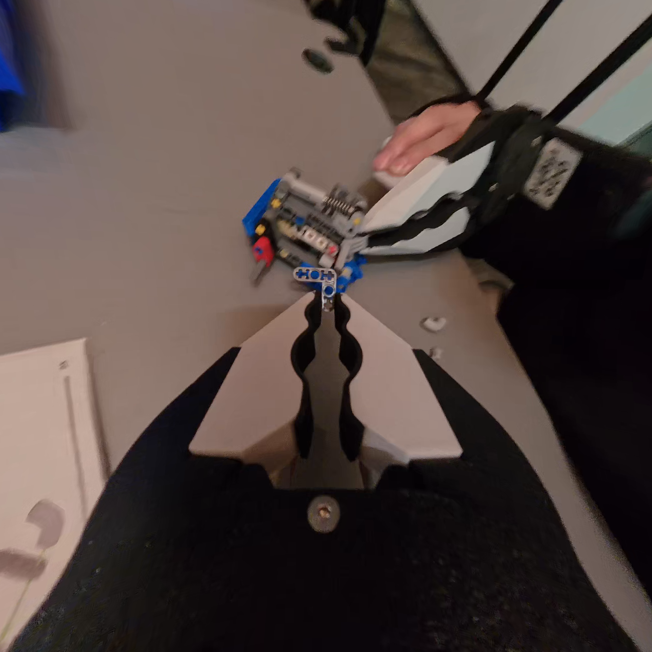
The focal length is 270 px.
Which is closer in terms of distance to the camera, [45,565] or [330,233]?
[45,565]

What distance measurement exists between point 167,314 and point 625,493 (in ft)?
1.127

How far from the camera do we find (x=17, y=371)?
0.383 feet

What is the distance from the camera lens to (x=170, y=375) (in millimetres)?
139

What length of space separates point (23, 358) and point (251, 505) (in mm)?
138

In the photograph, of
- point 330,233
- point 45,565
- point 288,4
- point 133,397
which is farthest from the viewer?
point 288,4

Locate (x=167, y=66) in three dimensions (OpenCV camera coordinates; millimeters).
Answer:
(-123, -201, 212)

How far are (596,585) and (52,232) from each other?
0.402 metres

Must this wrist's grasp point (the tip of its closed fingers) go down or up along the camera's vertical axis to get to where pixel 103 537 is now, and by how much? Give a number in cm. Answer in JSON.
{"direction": "down", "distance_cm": 5.3}

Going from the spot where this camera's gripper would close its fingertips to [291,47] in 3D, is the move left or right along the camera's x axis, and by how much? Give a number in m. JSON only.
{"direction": "left", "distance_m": 0.035}

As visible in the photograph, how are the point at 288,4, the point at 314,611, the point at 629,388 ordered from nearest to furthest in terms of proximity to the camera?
1. the point at 314,611
2. the point at 629,388
3. the point at 288,4

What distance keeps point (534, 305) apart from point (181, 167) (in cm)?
33.5

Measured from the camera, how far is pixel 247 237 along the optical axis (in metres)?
0.185

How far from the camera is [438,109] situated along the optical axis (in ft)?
0.623

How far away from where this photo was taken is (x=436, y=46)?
2.518 meters

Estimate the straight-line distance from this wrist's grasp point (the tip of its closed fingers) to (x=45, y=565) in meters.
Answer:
0.150

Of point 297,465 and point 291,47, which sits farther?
point 291,47

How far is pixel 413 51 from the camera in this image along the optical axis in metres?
2.284

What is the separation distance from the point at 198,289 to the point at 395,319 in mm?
137

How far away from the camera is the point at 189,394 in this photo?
0.079 m

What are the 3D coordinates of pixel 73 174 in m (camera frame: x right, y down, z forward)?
(-0.144, -0.086, 0.156)

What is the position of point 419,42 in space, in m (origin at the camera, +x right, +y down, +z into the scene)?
(0.823, -2.496, 2.407)

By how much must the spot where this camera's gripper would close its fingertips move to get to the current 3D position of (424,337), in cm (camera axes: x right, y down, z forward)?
(7.7, 2.3, 6.0)

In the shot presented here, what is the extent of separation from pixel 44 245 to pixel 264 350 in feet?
0.453

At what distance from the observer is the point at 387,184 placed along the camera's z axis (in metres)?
0.190

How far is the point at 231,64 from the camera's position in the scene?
24.0cm

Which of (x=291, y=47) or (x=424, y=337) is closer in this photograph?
(x=424, y=337)
